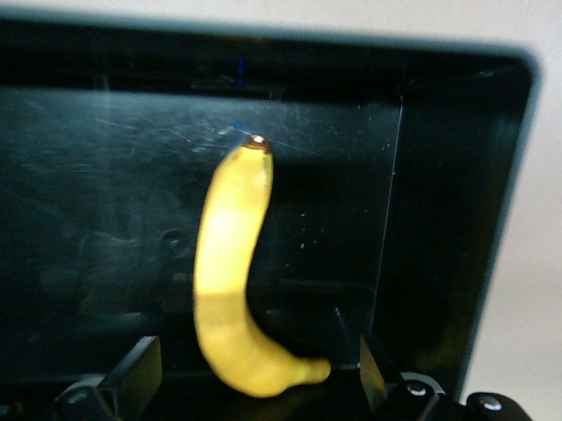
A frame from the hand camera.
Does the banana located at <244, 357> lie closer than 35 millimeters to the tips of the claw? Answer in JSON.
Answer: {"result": false}
